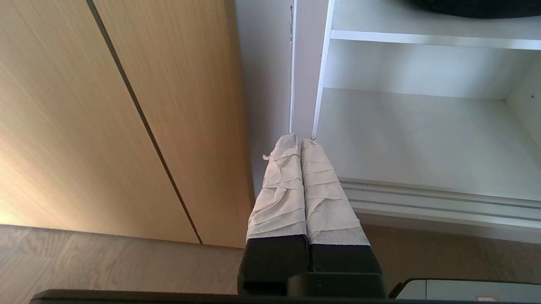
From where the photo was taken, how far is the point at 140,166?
0.527m

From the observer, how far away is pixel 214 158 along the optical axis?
490mm

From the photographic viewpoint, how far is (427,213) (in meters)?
0.789

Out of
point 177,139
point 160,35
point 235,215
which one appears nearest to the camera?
point 160,35

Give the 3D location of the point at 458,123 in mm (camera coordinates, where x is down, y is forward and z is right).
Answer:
(-121, 994, 682)

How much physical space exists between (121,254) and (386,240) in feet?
2.422

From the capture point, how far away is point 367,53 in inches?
38.64

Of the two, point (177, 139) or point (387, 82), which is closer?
point (177, 139)

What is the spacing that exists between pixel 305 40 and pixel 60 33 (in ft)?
1.098

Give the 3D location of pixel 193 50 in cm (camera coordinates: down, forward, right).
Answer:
(-13.1, 33.8, -9.5)

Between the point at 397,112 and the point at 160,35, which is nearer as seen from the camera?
the point at 160,35

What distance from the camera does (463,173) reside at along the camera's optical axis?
0.867 meters

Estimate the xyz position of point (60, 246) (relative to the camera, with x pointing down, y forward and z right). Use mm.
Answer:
(256, 779, -595)

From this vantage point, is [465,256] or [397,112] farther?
[397,112]

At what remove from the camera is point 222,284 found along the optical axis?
2.330 feet

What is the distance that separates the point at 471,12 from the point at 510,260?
0.636 m

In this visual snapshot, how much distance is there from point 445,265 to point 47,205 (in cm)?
103.5

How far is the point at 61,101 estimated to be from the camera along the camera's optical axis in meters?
0.425

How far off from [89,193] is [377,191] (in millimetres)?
757

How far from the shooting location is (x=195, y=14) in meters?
0.306

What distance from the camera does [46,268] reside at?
2.436ft

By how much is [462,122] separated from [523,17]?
50.5 centimetres

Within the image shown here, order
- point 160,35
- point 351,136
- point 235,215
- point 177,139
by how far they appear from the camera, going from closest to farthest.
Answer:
point 160,35
point 177,139
point 235,215
point 351,136
